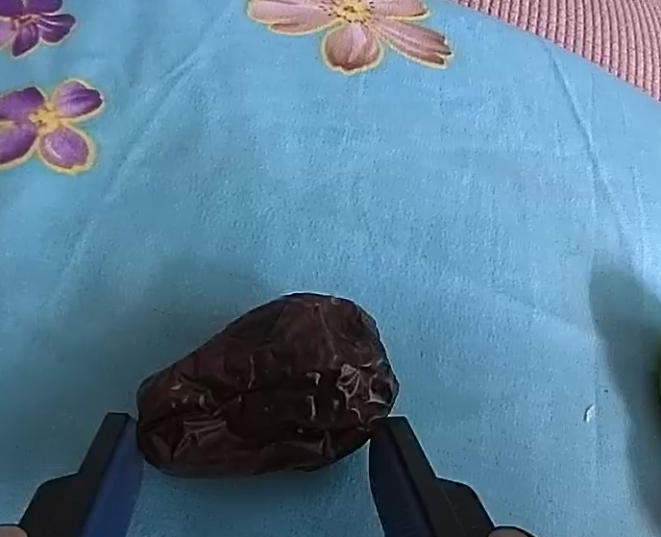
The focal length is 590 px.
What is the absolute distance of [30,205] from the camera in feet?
0.471

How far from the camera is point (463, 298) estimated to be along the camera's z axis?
0.165 meters

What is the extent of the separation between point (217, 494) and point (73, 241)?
7.4 cm

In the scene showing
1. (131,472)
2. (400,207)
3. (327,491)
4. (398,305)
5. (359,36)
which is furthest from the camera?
(359,36)

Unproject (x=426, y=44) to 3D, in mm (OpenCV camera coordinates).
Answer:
(43, -95, 238)

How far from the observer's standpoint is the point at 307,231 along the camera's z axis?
16.4 cm

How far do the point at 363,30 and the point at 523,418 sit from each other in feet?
0.544

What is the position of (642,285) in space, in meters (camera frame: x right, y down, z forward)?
(0.113, 0.006, 0.191)

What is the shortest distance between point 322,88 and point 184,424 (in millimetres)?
135

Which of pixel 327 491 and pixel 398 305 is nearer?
pixel 327 491

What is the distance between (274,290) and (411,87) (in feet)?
0.359

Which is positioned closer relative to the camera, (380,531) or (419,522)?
(419,522)

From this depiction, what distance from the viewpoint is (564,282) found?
18.0 centimetres

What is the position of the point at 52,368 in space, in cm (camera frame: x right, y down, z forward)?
(-6.3, 2.3, 12.2)

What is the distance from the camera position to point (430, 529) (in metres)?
0.080

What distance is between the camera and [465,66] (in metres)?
0.236

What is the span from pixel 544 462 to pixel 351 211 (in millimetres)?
89

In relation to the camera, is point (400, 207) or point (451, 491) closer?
point (451, 491)

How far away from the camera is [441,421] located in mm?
142

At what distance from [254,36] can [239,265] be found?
10.5cm

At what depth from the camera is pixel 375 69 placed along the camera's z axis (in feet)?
0.714

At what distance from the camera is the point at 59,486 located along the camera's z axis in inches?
3.32

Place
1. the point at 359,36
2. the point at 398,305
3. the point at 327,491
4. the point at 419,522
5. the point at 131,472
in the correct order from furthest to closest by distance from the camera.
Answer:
the point at 359,36, the point at 398,305, the point at 327,491, the point at 131,472, the point at 419,522
